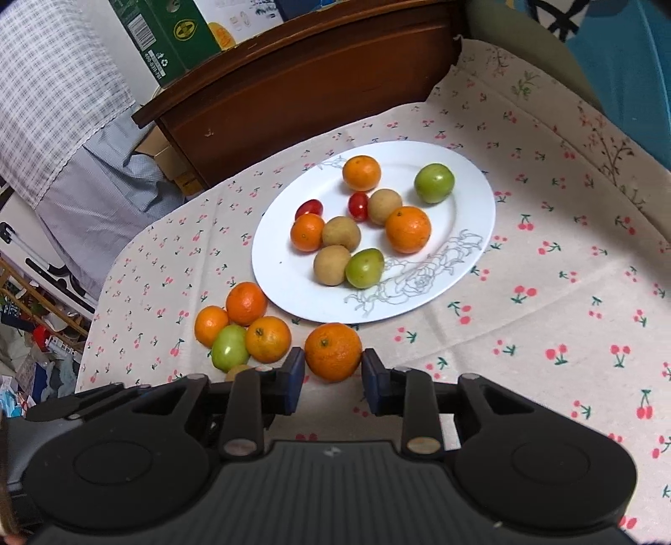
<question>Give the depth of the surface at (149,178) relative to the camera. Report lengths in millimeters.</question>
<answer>564 mm</answer>
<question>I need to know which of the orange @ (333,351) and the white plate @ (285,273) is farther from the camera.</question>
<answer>the white plate</answer>
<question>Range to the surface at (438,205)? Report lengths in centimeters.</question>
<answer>23.3 cm</answer>
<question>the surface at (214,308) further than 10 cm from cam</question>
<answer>yep</answer>
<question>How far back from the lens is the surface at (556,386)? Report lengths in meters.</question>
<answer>0.128 m</answer>
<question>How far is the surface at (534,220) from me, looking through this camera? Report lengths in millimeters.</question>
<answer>196 mm</answer>
